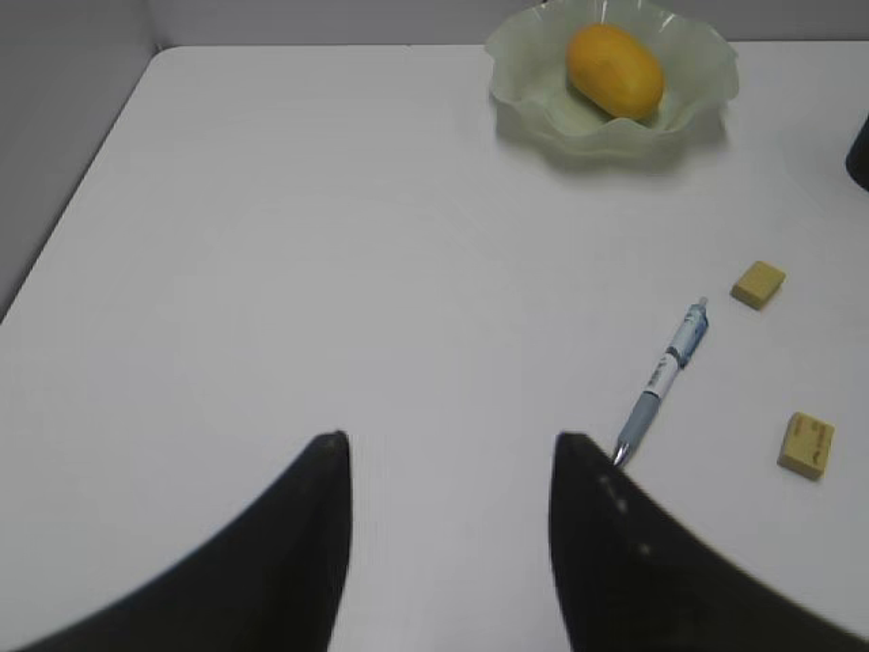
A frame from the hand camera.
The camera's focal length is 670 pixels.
Give me the range from the camera to the blue pen near (660, 383). Report lengths in cm. 41 centimetres
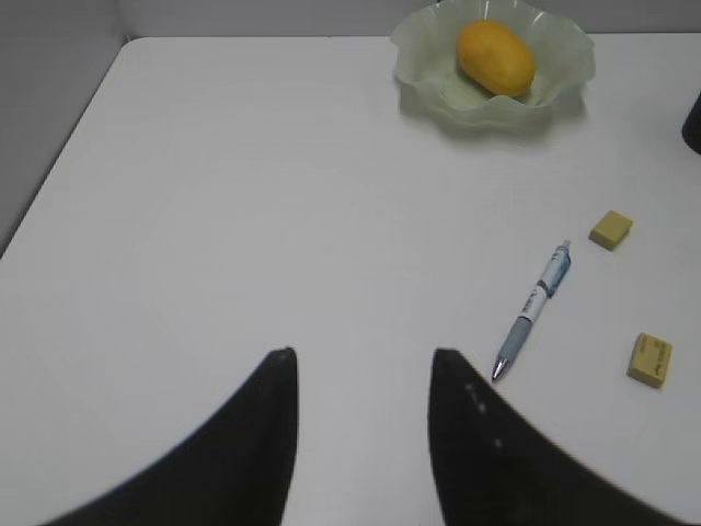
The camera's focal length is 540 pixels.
Give me the range from the camera to the pen near (532, 309). Report lengths in cm. 41 centimetres
